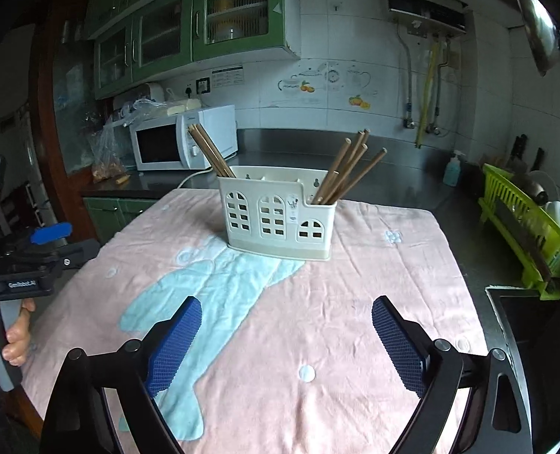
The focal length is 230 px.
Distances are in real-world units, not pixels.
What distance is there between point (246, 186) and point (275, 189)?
0.158 ft

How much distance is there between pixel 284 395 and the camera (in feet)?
0.667

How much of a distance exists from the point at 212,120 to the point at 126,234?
1.892 ft

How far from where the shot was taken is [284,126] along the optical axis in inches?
41.36

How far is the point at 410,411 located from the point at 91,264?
0.629m

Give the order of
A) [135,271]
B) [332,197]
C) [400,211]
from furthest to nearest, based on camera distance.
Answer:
[400,211] > [135,271] > [332,197]

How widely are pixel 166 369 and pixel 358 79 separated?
3.713ft

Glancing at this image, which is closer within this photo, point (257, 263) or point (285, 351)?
point (285, 351)

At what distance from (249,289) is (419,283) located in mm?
283

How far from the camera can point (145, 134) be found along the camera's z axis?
0.851 metres

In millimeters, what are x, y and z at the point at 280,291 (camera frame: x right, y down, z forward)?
(0, 97, 339)

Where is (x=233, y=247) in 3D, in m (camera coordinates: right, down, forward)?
(-0.088, 0.039, 0.431)

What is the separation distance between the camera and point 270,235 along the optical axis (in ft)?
1.272

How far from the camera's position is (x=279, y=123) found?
3.439 ft

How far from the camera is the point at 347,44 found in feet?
2.480

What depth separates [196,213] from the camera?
0.555 meters

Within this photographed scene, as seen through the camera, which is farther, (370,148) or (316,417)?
(370,148)

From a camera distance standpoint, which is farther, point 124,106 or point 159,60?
point 124,106

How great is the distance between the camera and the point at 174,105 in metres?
0.850

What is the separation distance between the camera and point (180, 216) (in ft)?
1.776

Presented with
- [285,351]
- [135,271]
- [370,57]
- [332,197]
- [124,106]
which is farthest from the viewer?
[124,106]

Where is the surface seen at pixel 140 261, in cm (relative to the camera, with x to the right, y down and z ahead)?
(-27.9, 6.6, 39.6)

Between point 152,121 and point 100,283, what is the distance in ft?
2.503
